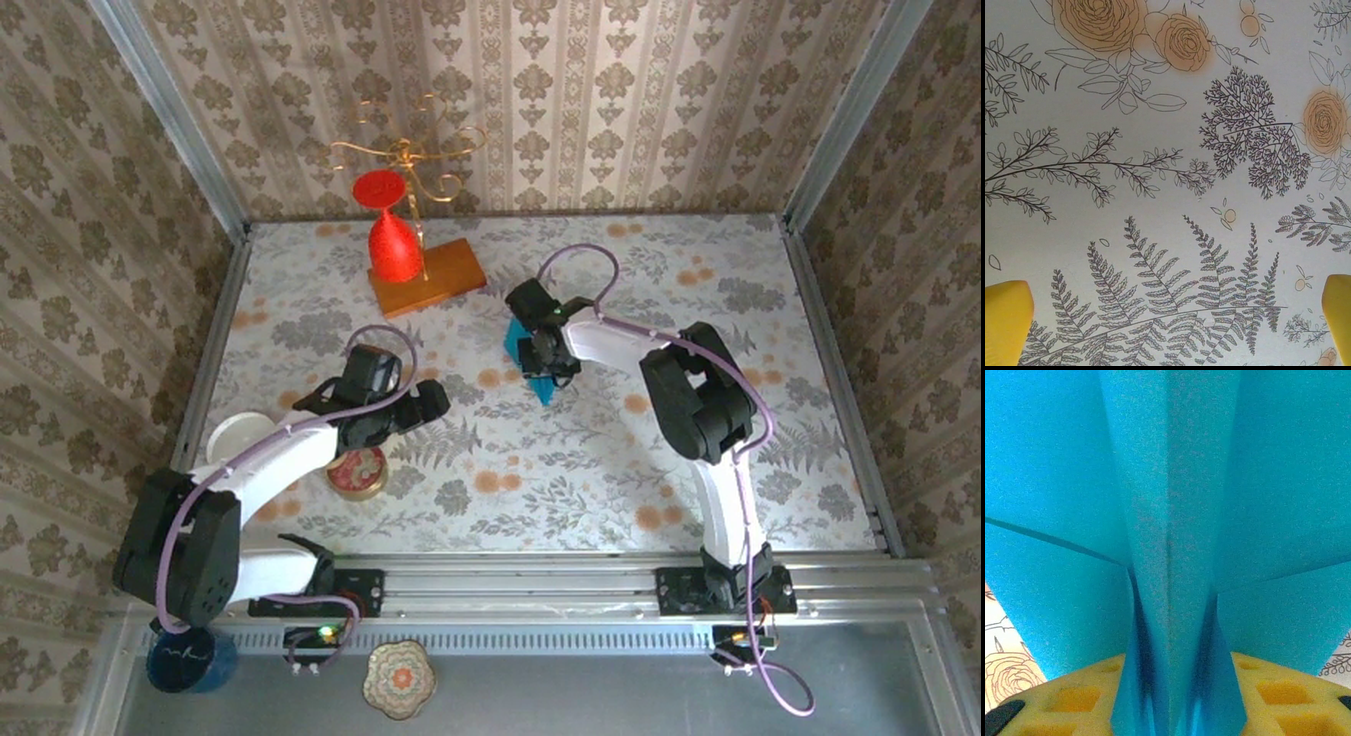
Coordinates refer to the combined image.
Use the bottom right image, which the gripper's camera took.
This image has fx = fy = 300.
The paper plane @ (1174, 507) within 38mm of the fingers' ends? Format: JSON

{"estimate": false}

